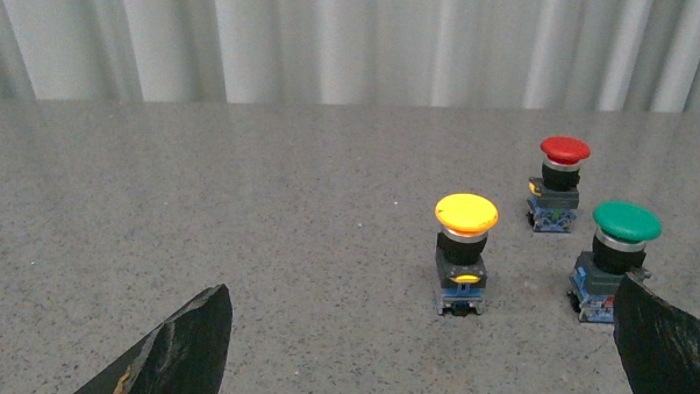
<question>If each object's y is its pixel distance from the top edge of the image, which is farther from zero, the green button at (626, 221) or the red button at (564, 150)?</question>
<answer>the green button</answer>
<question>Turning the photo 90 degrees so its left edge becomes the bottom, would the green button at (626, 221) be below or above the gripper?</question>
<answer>above</answer>
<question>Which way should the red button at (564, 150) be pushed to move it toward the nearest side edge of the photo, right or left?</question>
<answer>right</answer>
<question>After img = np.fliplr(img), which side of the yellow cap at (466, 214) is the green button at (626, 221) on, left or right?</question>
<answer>left</answer>
